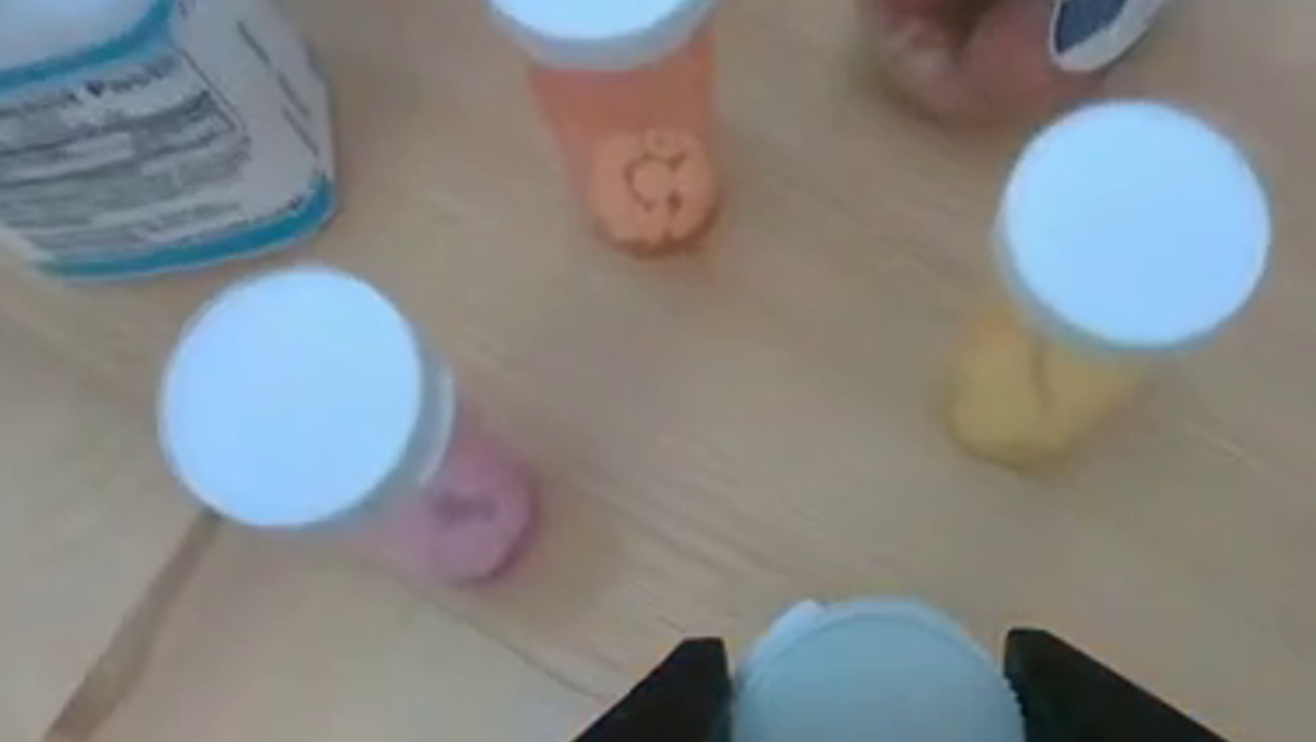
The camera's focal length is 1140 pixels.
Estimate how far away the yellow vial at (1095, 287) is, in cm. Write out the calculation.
Actual span ≈ 2.3 cm
Edges: (995, 258), (1224, 325)
Apparent span = √((1224 - 995)² + (325 - 258)²) = 239 px
Depth = focal length · actual span / apparent span = 1140 · 2.3 / 239 = 11.0 cm
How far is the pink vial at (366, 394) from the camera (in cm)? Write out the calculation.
Actual span ≈ 2.3 cm
Edges: (324, 534), (392, 309)
Apparent span = √((392 - 324)² + (534 - 309)²) = 235 px
Depth = focal length · actual span / apparent span = 1140 · 2.3 / 235 = 11.2 cm
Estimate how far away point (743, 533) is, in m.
0.167
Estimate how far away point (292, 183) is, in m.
0.166
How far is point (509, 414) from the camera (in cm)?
17.2
